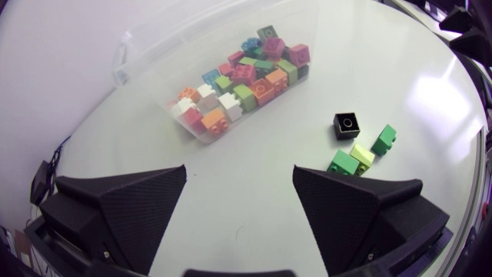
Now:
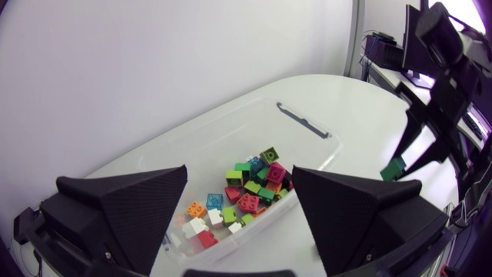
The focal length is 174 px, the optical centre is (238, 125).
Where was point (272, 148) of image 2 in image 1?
[271, 26]
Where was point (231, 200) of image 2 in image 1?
[224, 75]
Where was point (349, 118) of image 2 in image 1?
[360, 21]
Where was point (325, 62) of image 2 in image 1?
out of view
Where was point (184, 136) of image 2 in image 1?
[168, 8]
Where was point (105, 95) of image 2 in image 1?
[108, 23]
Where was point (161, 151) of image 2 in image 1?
[147, 24]
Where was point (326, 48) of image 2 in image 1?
out of view
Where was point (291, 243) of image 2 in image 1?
[299, 123]
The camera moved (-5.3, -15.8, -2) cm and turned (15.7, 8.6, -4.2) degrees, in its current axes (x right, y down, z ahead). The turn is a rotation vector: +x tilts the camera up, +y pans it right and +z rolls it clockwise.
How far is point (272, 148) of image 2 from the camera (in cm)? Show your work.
Same point in image 1: (271, 26)
Lens distortion: too large to triangulate
Depth by eye ≈ 38.1 cm
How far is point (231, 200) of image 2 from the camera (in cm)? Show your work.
Same point in image 1: (224, 75)
Lens distortion: too large to triangulate
Depth by eye ≈ 32.8 cm
